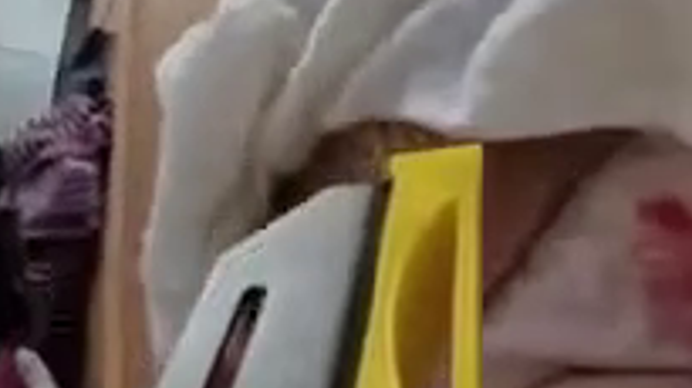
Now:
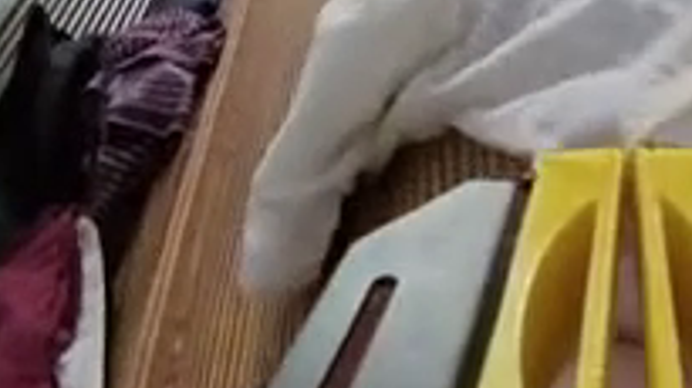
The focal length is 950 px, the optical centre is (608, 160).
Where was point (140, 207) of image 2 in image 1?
[83, 318]
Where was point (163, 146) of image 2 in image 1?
[87, 247]
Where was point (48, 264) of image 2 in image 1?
out of view
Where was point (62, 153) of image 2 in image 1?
out of view
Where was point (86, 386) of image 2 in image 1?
out of view
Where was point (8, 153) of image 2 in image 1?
out of view
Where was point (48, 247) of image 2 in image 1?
out of view
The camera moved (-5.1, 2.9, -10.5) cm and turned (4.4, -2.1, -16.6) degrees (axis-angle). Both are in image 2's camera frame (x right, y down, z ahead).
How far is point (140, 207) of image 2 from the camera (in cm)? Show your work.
Match in image 1: (83, 318)
Lens distortion: too large to triangulate
Estimated depth ~ 161.9 cm
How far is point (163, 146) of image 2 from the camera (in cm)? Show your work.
Match in image 1: (87, 247)
Lens distortion: too large to triangulate
Estimated depth ~ 164.4 cm
